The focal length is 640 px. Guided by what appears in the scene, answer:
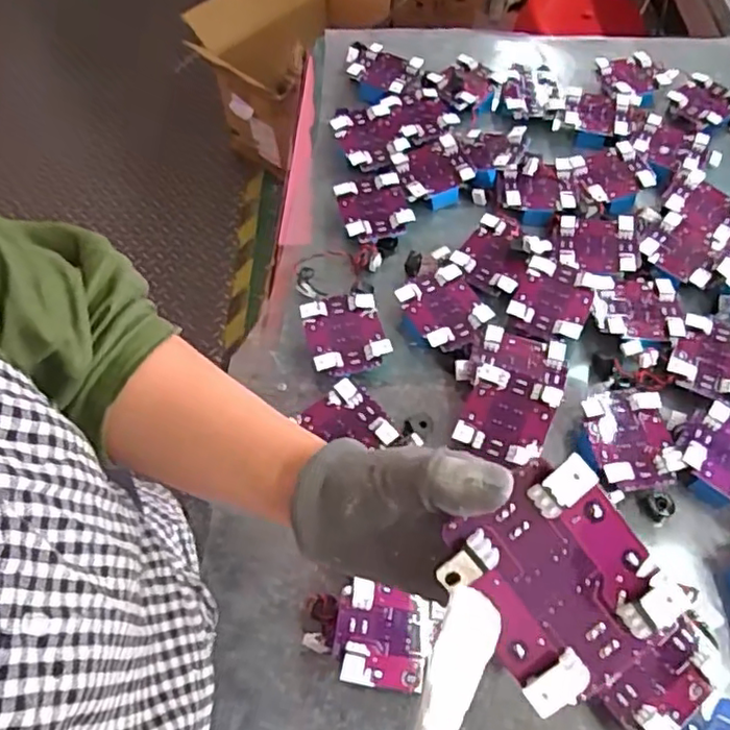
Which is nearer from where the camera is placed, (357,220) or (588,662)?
(588,662)

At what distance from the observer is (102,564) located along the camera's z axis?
0.282 metres

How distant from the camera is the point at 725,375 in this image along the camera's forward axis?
651 millimetres

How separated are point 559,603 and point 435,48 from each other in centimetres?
94.3

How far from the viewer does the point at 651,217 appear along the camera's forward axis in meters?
0.782

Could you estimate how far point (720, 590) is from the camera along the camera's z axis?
0.584 m

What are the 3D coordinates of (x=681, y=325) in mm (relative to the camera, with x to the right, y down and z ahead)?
(346, -43, 688)

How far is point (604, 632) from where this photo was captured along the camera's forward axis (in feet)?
0.943

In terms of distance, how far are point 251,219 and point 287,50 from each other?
495 millimetres

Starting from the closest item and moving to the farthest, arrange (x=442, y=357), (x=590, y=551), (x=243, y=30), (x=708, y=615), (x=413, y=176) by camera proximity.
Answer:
1. (x=590, y=551)
2. (x=708, y=615)
3. (x=442, y=357)
4. (x=413, y=176)
5. (x=243, y=30)

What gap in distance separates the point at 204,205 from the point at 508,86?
118.5 centimetres

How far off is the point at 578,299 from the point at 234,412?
1.572 feet

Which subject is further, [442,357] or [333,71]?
[333,71]

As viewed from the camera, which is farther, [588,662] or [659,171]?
[659,171]

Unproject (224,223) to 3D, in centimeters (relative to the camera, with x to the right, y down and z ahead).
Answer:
(-39.4, -40.1, 182.3)

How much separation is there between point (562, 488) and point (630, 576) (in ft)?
0.177

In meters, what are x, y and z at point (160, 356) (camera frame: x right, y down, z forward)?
(-0.119, -0.006, 0.381)

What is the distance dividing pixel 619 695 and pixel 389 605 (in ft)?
0.639

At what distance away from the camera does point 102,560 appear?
282 mm

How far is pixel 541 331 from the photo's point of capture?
0.701 meters

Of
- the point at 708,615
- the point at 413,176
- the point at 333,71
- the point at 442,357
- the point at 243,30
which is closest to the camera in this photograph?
the point at 708,615

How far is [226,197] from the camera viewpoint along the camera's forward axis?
1.860 m

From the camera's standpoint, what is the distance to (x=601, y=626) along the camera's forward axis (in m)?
0.287
